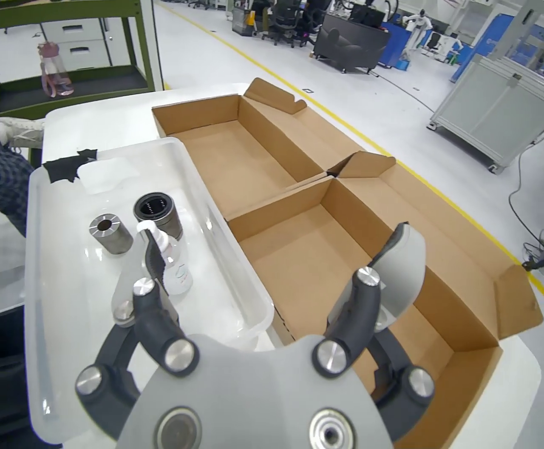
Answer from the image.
| pixel column 420, row 172 z distance from camera | 1751 mm |
| pixel column 251, row 56 z distance from camera | 2963 mm |
| pixel column 401, row 40 camera distance | 3640 mm |
| closer one (pixel column 406, row 209, pixel column 131, row 81) | Pixel column 406, row 209 |
| distance camera to pixel column 97, row 308 | 251 mm |
| pixel column 69, row 12 observed depth | 564 mm |
